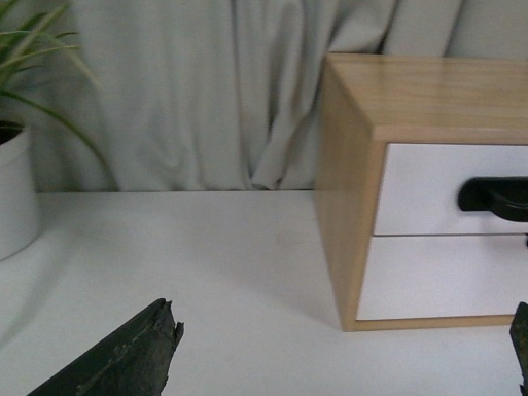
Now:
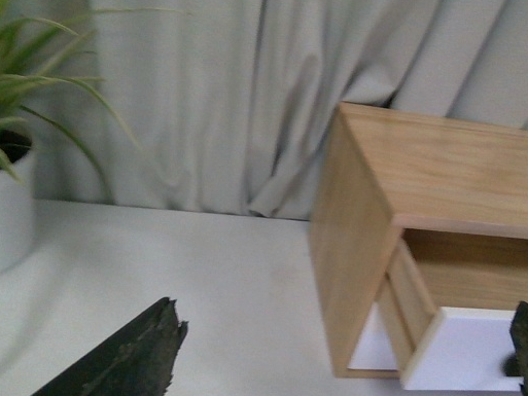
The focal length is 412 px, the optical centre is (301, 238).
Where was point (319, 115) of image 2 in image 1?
[308, 70]
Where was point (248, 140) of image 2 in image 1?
[239, 106]
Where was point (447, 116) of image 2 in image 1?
[443, 55]
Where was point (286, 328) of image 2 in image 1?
[292, 289]
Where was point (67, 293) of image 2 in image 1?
[69, 272]
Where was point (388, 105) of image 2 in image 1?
[379, 51]
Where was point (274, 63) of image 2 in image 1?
[252, 17]
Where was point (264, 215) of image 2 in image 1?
[268, 188]
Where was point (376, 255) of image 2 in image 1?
[364, 181]
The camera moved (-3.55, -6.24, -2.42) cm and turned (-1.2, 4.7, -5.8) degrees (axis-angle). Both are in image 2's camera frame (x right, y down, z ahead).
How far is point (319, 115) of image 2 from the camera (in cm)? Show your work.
Match in image 1: (308, 70)
Lens distortion: small
Corrected for the turn = (308, 70) rotated by (1.2, -4.7, 5.8) degrees = (292, 60)
Disparity in y = 60 - 115 = -55 px
Pixels from centre = 60 - 238 = -178 px
Depth = (focal length * move down - pixels from centre * move ahead) / disparity = (412 * (-6.24) - (-178) * (-2.42)) / (-55) = (-2570.88 - 430.76) / (-55) = -3001.64 / (-55) = 54.6 cm
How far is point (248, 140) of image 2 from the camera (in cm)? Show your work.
Match in image 1: (239, 106)
Lens distortion: small
Corrected for the turn = (239, 106) rotated by (1.2, -4.7, 5.8) degrees = (218, 87)
Disparity in y = 87 - 140 = -53 px
Pixels from centre = 87 - 238 = -151 px
Depth = (focal length * move down - pixels from centre * move ahead) / disparity = (412 * (-6.24) - (-151) * (-2.42)) / (-53) = (-2570.88 - 365.42) / (-53) = -2936.3 / (-53) = 55.4 cm
